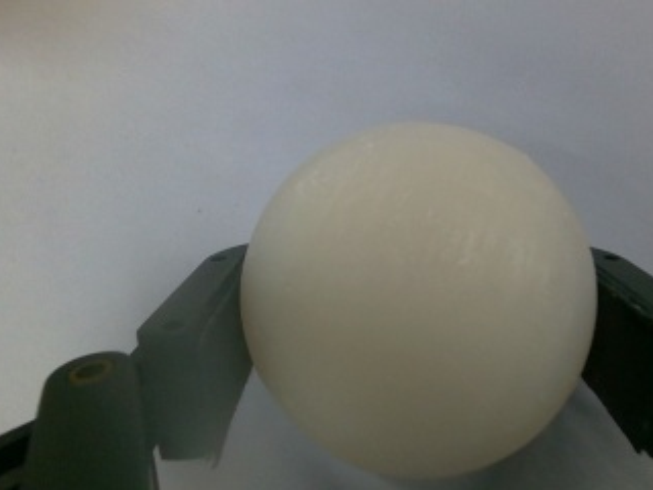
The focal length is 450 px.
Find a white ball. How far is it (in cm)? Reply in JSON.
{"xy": [421, 282], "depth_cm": 6.4}
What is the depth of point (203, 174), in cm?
12.5
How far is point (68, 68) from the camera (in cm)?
13.7
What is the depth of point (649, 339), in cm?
6.8
